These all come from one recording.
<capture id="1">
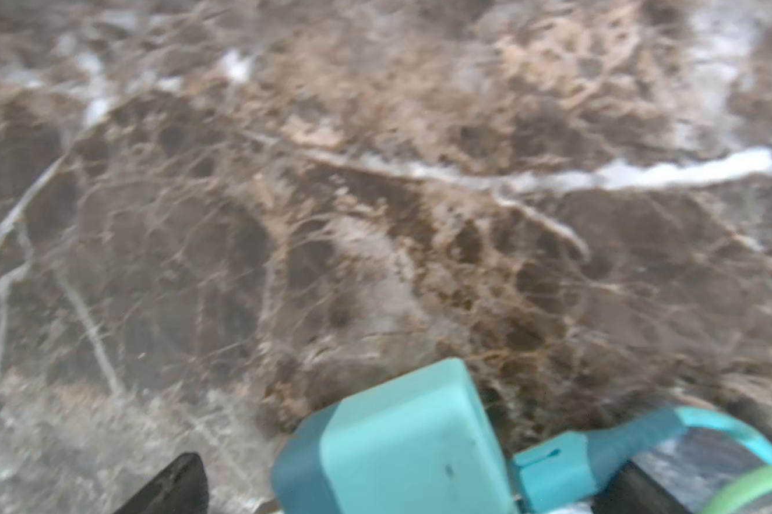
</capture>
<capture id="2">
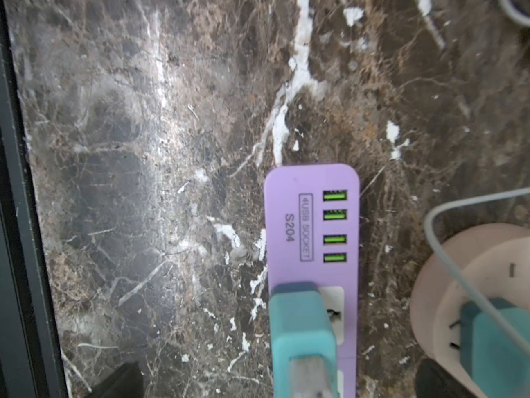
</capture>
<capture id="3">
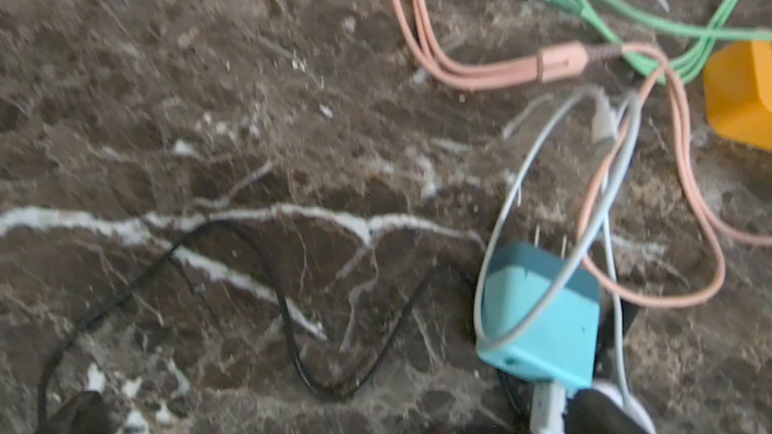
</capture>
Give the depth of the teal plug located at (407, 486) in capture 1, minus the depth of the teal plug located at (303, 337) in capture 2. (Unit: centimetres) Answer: -2.7cm
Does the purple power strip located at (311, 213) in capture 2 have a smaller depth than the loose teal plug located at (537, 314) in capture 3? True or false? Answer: true
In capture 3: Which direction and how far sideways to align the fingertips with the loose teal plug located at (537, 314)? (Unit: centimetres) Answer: right 8.1cm
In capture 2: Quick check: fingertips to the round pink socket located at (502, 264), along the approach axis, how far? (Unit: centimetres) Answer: 6.0cm
